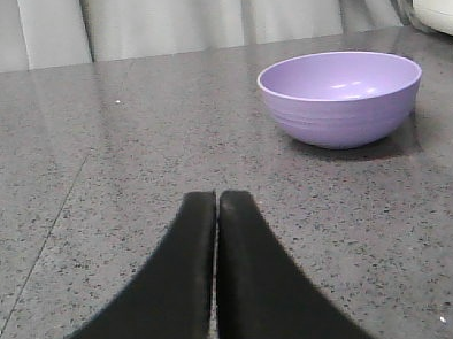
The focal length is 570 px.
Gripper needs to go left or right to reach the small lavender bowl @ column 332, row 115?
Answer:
Right
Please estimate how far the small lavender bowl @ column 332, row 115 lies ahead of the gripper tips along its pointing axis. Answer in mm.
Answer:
293 mm
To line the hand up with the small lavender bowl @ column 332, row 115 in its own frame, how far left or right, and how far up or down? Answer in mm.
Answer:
Right 88 mm, then down 102 mm
